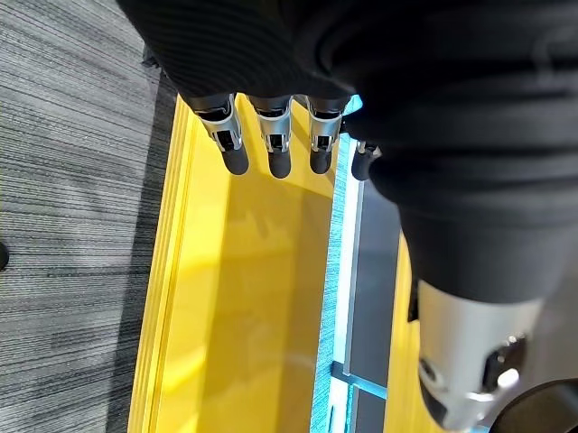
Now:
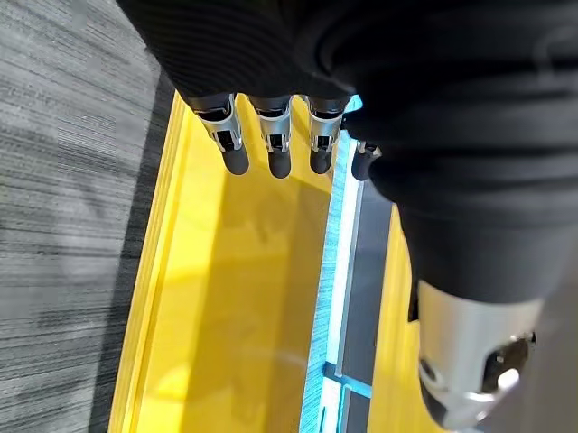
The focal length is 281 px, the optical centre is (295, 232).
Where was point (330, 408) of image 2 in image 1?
[338, 407]
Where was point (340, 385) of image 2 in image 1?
[348, 384]
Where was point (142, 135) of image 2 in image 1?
[143, 150]
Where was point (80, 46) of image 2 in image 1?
[78, 65]
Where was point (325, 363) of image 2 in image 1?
[333, 362]
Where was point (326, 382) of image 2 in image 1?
[334, 381]
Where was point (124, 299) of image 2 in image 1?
[133, 315]
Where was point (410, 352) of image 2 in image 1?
hidden
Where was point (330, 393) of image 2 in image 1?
[337, 392]
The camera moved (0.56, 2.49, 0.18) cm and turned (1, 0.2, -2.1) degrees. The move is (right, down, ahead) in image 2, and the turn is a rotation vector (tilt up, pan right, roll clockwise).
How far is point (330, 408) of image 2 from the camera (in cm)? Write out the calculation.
Match in image 1: (338, 407)
Lens distortion: small
Without the rotation = (338, 407) rotated by (-1, -0.2, 2.1) degrees = (331, 415)
Disparity in y = 415 - 408 = 7 px, too small to triangulate
Depth: about 100.6 cm
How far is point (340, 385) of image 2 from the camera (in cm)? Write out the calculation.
Match in image 1: (348, 384)
Lens distortion: small
Without the rotation = (348, 384) rotated by (-1, -0.2, 2.1) degrees = (342, 392)
Disparity in y = 392 - 385 = 7 px, too small to triangulate
Depth: about 95.9 cm
